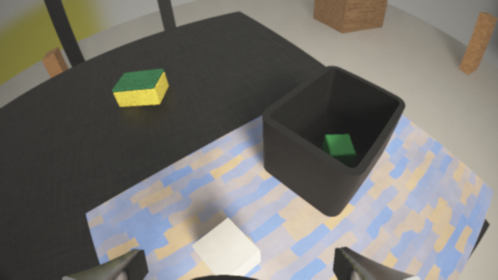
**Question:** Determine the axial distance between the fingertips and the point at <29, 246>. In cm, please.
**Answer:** 9.2

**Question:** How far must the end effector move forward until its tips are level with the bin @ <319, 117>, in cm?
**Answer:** 23.7

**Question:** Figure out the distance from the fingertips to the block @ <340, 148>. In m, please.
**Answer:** 0.203

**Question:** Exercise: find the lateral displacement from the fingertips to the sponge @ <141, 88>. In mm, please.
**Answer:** left: 177

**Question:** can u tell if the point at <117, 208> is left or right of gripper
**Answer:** left

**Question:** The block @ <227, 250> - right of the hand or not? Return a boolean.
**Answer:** false

